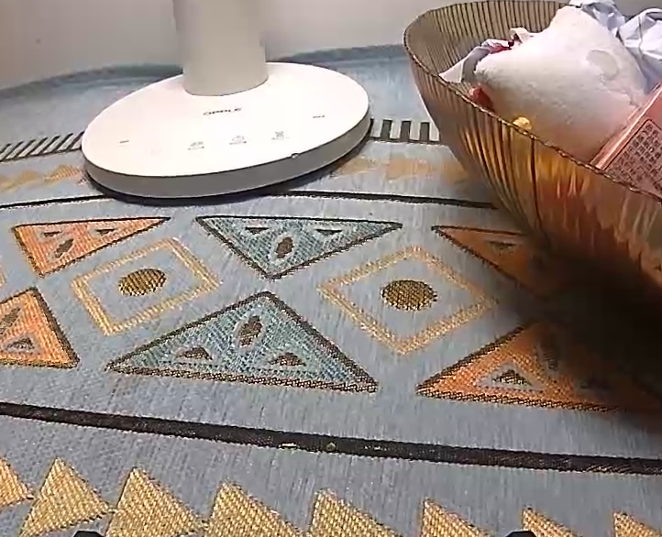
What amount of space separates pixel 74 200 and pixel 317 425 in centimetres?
18.8

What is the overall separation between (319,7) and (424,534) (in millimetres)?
336

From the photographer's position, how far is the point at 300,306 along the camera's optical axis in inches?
7.63

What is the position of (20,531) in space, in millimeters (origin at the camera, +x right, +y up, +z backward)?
(-86, -69, -126)

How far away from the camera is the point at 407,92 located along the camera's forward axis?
1.133ft

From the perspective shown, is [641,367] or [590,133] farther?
[641,367]

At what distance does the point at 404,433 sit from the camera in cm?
15.1

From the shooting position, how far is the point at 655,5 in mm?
310

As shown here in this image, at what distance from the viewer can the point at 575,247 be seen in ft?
0.50

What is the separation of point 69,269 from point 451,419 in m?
0.16

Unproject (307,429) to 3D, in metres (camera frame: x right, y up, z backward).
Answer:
(-0.006, -0.045, -0.153)

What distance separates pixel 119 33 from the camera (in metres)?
0.38

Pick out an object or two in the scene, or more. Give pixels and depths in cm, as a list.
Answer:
- ribbed amber bowl (643, 235): 12.2 cm

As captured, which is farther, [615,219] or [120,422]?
[120,422]

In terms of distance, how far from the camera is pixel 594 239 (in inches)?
5.47

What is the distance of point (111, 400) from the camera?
163mm

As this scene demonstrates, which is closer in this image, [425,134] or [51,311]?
[51,311]

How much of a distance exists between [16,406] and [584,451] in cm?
17.9
